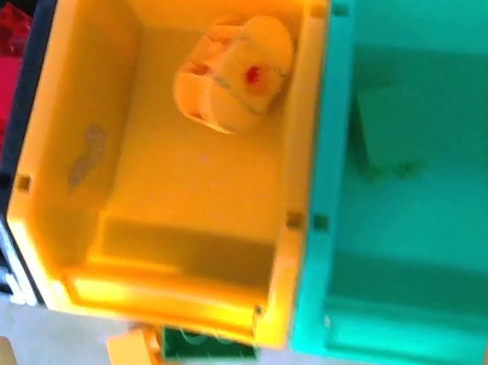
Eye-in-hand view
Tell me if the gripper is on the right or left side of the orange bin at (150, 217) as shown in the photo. right
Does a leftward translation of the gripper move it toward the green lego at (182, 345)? yep
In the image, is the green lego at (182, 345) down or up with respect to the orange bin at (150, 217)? down
